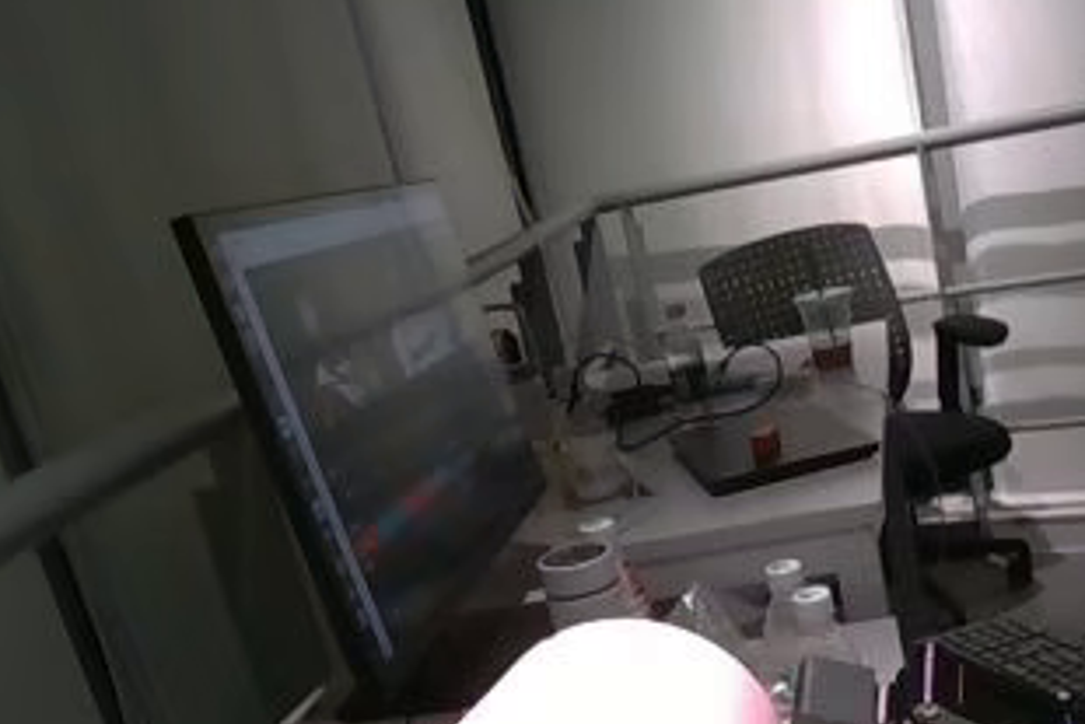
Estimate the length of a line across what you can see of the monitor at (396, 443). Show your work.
Physical size ~ 35.8 cm
Opposite edges: (302, 201), (458, 601)
Apparent size = sqrt((458 - 302)**2 + (601 - 201)**2) = 429 px
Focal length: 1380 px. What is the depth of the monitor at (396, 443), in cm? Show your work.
Depth = focal length * physical size / apparent size = 1380 * 35.8 / 429 = 115.2 cm
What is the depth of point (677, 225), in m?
3.272
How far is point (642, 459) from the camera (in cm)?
193.4
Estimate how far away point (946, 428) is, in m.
3.018
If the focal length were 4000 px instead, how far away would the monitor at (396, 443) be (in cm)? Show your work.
Depth = focal length * physical size / apparent size = 4000 * 35.8 / 429 = 333.8 cm
